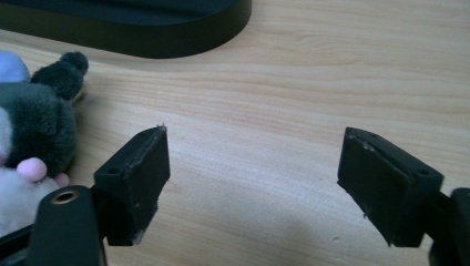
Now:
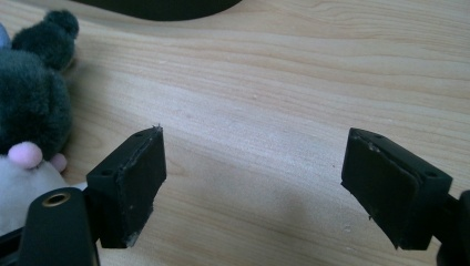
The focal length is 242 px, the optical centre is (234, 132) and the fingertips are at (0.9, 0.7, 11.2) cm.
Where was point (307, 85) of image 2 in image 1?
[292, 107]
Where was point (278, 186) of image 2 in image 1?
[266, 199]
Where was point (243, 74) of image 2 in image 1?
[233, 100]
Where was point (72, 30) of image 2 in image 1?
[82, 67]
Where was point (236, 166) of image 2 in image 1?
[226, 182]
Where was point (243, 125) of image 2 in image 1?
[233, 145]
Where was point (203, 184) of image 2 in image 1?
[195, 199]
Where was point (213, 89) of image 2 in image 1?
[205, 113]
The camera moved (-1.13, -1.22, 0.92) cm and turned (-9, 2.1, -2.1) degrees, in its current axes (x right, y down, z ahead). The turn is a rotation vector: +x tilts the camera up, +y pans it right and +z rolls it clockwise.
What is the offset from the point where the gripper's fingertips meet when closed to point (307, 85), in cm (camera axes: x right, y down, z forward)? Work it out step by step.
Same point in image 1: (292, 107)
Lens distortion: small
Corrected for the turn = (292, 107) rotated by (9, -2.1, 2.1) degrees = (286, 70)
Parallax in x = 286 - 307 = -21 px
Pixels from centre = 286 - 234 = 52 px
Depth = (focal length * move right - pixels from centre * move ahead) / parallax = (242 * (-1.13) - 52 * 0.92) / (-21) = (-273.46 - 47.84) / (-21) = -321.3 / (-21) = 15.3 cm
Right of the camera = (x - centre x) * depth / focal length = (307 - 234) * 15.3 / 242 = 4.6 cm
Down from the camera = (y - centre y) * depth / focal length = (85 - 132) * 15.3 / 242 = -3.0 cm
Offset = (right, down, depth) - fingertips = (4.6, -3.0, 15.3) - (0.9, 0.7, 11.2) = (3.7, -3.7, 4.1) cm
Between the fingers? no
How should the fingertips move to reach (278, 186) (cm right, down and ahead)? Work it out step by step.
Same point in image 1: (266, 199)
Lens distortion: small
Corrected for the turn = (266, 199) rotated by (9, -2.1, 2.1) degrees = (254, 160)
Parallax in y = 160 - 186 = -26 px
Pixels from centre = 160 - 132 = 28 px
Depth = (focal length * move down - pixels from centre * move ahead) / parallax = (242 * (-1.22) - 28 * 0.92) / (-26) = (-295.24 - 25.76) / (-26) = -321 / (-26) = 12.3 cm
Right of the camera = (x - centre x) * depth / focal length = (278 - 234) * 12.3 / 242 = 2.2 cm
Down from the camera = (y - centre y) * depth / focal length = (186 - 132) * 12.3 / 242 = 2.7 cm
Offset = (right, down, depth) - fingertips = (2.2, 2.7, 12.3) - (0.9, 0.7, 11.2) = (1.3, 2.0, 1.1) cm
Between the fingers? no
